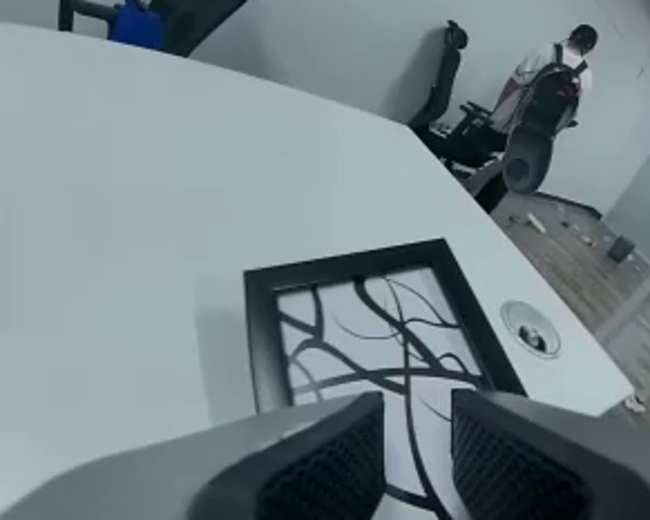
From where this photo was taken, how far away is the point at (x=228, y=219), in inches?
10.0 in.

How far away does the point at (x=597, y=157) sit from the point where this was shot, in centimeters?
330.8 cm.

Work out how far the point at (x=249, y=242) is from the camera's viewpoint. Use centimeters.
24.2 cm.

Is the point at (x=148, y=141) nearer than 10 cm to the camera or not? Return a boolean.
False

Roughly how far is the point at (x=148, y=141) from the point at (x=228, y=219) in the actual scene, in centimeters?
12.4 cm.

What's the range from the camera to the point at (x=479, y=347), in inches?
7.9 in.

